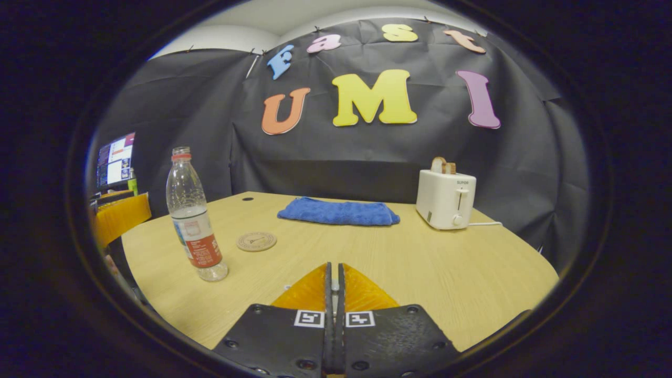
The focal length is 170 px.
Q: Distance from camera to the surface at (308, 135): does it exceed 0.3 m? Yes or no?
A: yes
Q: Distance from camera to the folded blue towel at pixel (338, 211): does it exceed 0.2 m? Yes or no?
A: yes
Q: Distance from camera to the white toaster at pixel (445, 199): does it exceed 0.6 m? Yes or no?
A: no
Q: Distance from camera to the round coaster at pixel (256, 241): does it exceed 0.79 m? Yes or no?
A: no
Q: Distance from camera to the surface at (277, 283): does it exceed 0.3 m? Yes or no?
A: no
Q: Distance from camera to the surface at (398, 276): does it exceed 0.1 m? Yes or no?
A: yes
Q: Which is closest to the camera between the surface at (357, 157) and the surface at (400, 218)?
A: The surface at (400, 218), by the look of it.
